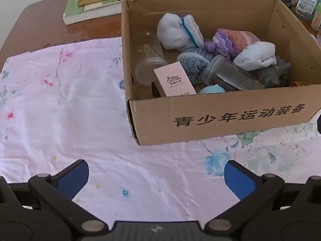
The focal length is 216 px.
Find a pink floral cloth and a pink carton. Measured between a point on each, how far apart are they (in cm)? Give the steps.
Pink floral cloth: pixel (57, 101), depth ≈ 33.9 cm
Pink carton: pixel (173, 82), depth ≈ 27.2 cm
Difference in the image plane ≈ 18.9 cm
Depth difference = 33.9 − 27.2 = 6.7 cm
Total distance = √(difference in the image plane² + depth difference²) = √(18.9² + 6.7²) = 20.1 cm
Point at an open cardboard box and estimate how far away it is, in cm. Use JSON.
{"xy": [231, 116], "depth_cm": 24.9}
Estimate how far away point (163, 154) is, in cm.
28.6
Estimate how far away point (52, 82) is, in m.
0.36
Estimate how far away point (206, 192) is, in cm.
25.6
